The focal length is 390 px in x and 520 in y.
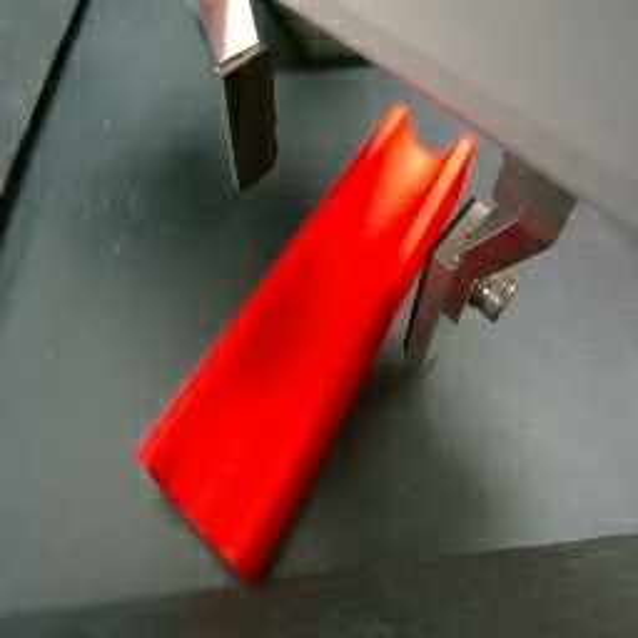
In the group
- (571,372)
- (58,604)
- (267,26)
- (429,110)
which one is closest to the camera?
(58,604)

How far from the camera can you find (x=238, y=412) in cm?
11.3

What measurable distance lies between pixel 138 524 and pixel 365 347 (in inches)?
3.21

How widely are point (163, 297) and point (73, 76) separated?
0.152 metres

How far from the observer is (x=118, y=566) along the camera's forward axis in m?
0.113

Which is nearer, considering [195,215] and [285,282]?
[285,282]

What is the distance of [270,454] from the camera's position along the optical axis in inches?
4.32

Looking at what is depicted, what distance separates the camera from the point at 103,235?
173 millimetres

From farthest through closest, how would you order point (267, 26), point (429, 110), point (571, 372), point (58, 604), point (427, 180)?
point (267, 26), point (429, 110), point (427, 180), point (571, 372), point (58, 604)

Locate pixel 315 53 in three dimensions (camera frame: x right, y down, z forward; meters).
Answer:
(0.002, -0.117, 0.227)

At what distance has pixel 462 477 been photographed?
4.86 inches

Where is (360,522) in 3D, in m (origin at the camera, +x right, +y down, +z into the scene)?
(0.015, 0.046, 0.118)

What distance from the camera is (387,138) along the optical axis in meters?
0.165

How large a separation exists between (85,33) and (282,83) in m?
0.141

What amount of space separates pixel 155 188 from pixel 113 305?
0.053 meters

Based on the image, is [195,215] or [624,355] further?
[195,215]

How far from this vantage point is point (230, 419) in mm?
113

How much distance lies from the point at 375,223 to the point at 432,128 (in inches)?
3.18

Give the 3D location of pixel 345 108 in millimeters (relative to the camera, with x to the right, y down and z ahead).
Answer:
(18, -87, 213)

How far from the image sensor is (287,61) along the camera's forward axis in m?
0.236

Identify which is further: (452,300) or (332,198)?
(332,198)

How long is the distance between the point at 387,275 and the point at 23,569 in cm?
13.1

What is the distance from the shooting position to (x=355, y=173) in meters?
0.153
